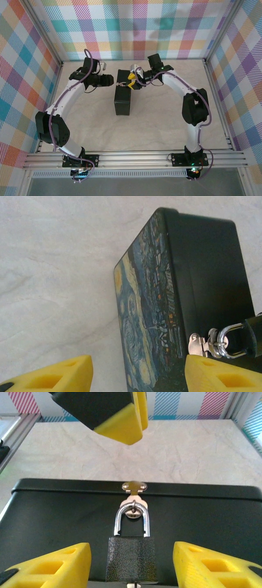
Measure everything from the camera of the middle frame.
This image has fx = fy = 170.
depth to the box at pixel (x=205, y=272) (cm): 14.6
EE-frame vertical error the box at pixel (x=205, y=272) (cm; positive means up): 2.9
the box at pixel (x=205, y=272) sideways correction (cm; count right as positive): 5.7
